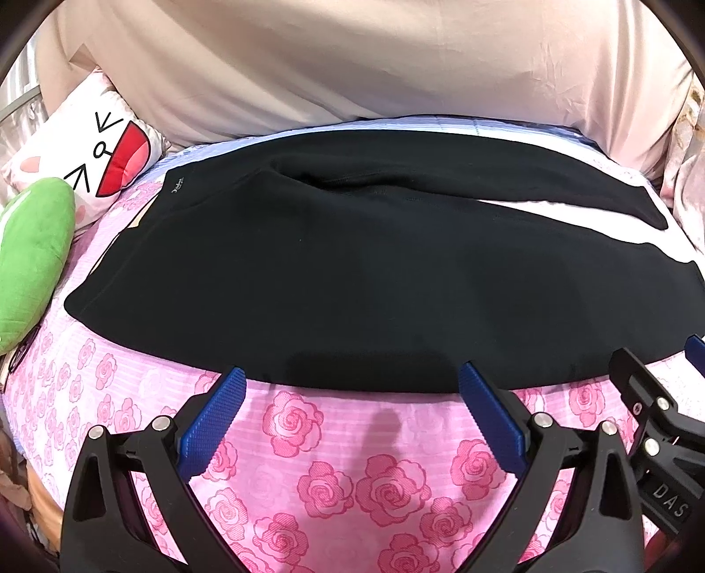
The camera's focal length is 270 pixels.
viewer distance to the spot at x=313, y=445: 12.6 cm
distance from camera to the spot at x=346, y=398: 14.3 cm
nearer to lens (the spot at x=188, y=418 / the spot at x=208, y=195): The spot at x=188, y=418
